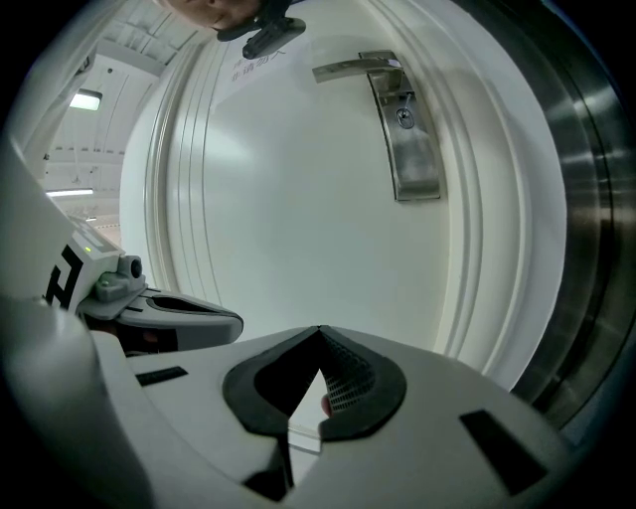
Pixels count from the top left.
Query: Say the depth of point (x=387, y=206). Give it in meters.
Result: The camera is 0.215 metres from point (x=387, y=206).
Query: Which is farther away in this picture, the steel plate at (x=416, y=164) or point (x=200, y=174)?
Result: Farther: point (x=200, y=174)
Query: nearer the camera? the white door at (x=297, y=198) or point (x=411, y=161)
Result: That's point (x=411, y=161).
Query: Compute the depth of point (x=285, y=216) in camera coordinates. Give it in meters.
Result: Point (x=285, y=216) sits about 0.267 metres away.
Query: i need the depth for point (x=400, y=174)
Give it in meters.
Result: Its depth is about 0.194 metres.
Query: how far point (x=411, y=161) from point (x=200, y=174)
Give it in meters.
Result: Just about 0.505 metres.
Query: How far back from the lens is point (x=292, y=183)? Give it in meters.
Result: Around 0.255 metres.
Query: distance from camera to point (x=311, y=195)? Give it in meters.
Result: Somewhere near 0.248 metres.
